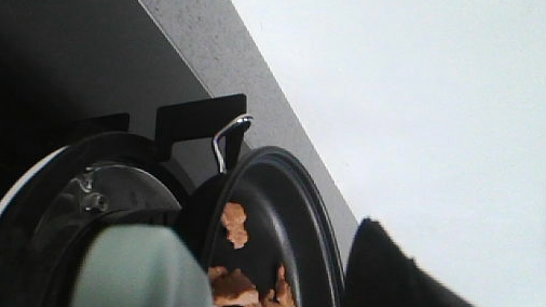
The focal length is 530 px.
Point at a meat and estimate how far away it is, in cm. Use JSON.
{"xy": [233, 216], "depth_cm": 22.3}
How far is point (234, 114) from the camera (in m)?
0.250
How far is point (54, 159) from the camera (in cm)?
19.7
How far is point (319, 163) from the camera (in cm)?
61.7
